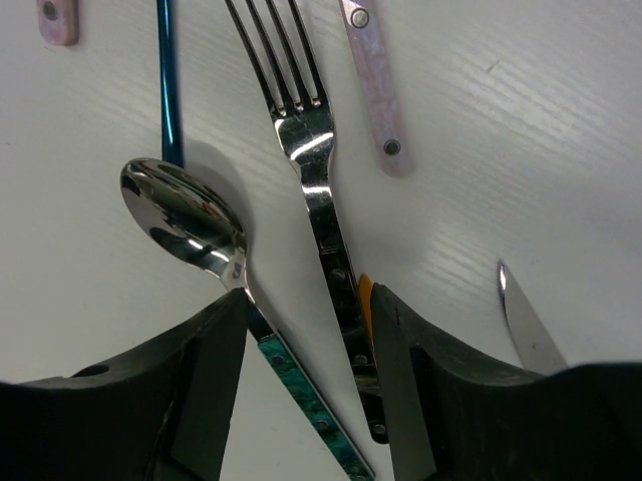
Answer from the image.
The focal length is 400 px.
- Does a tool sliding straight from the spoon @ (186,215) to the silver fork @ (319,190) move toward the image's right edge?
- Yes
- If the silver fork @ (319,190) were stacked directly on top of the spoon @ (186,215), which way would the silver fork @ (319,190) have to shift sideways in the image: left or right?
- Left
